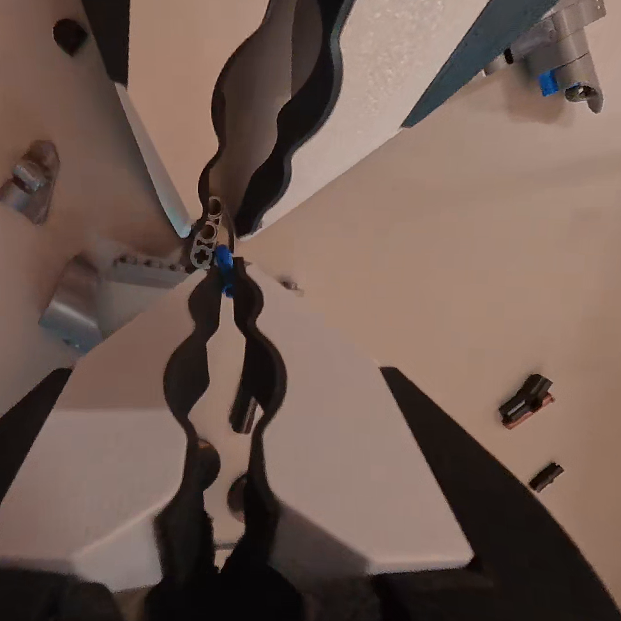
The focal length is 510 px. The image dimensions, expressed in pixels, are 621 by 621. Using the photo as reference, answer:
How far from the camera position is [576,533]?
28.7cm

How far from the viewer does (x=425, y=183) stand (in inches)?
7.87

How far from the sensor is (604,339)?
25.7 cm

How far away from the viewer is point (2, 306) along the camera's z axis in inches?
5.84

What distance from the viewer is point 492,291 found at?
22.6 centimetres

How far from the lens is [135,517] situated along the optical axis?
0.210 ft

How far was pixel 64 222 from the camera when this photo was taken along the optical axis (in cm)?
15.0

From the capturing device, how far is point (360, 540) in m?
0.067
